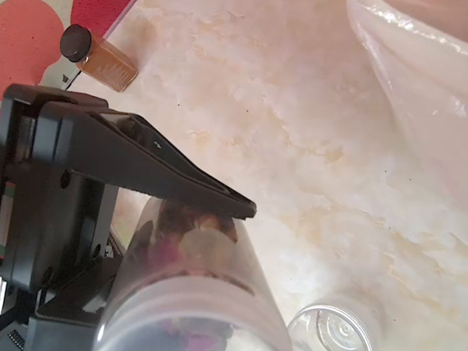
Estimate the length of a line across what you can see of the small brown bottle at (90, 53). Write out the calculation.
Actual size ≈ 11.0 cm
Endpoints: (62, 35), (132, 81)
Apparent size = √((132 − 62)² + (81 − 35)²) = 84 px
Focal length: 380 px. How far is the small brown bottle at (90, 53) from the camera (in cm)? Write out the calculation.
Distance from the camera = focal length × actual size ÷ apparent size = 380 × 11.0 ÷ 84 = 49.8 cm
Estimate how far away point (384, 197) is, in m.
0.383
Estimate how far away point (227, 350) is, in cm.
9.8
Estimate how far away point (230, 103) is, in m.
0.483
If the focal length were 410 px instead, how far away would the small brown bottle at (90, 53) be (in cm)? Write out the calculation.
Distance from the camera = focal length × actual size ÷ apparent size = 410 × 11.0 ÷ 84 = 53.7 cm
